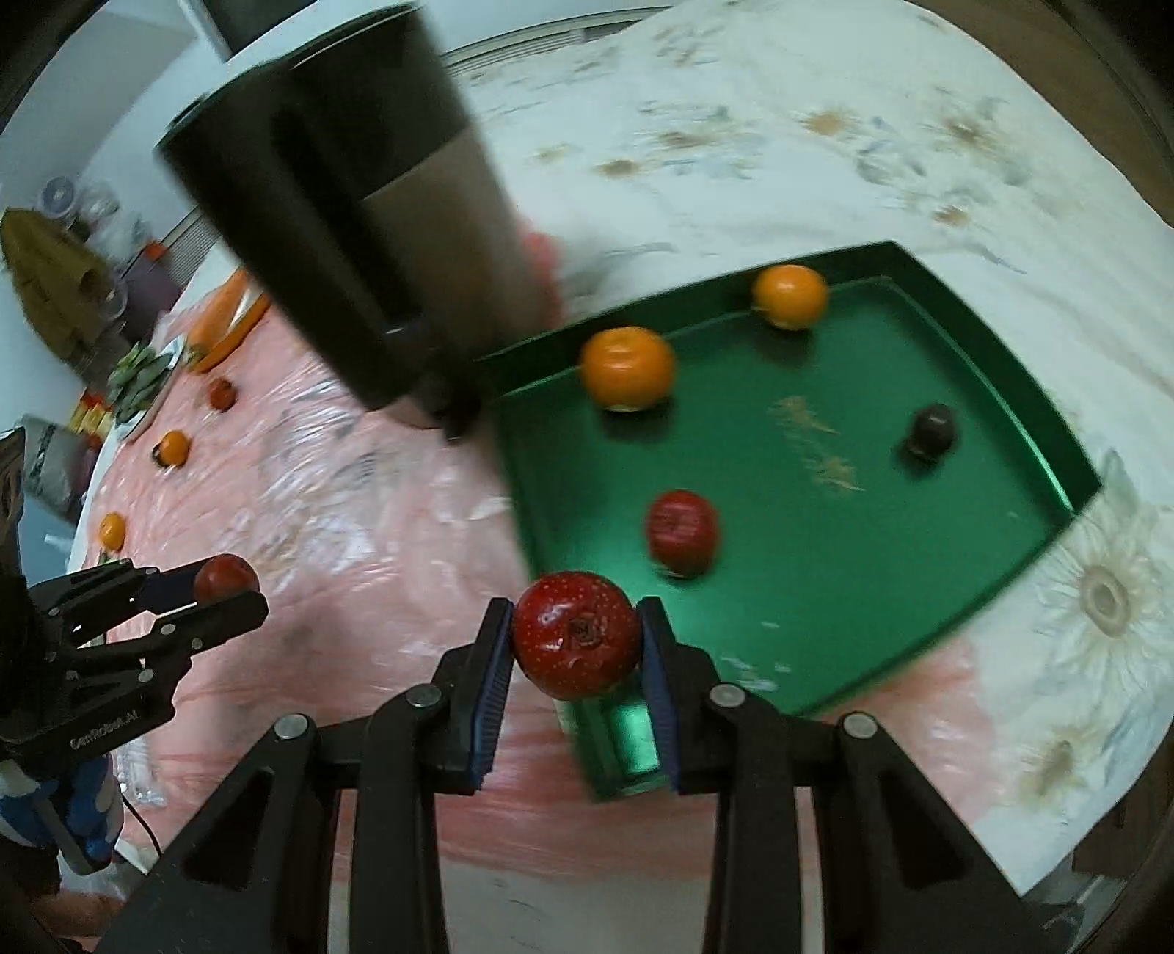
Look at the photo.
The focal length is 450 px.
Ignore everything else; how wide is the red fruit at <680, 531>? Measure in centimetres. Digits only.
2.9
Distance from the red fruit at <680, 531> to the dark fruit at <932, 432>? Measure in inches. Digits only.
5.5
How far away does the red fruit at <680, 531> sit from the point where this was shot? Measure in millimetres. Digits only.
167
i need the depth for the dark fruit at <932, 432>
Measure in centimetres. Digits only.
16.6
